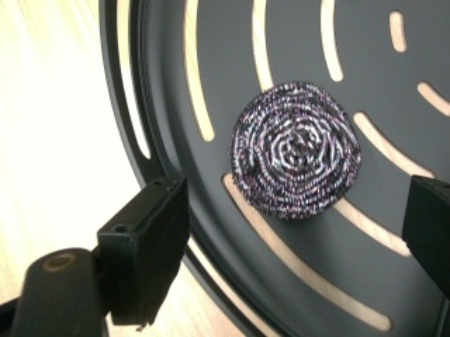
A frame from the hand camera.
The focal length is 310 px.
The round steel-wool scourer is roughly 0.057 m across.
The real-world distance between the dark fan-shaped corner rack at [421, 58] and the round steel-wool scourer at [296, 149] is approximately 0.104 m.
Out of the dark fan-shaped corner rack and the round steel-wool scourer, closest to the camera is the round steel-wool scourer.
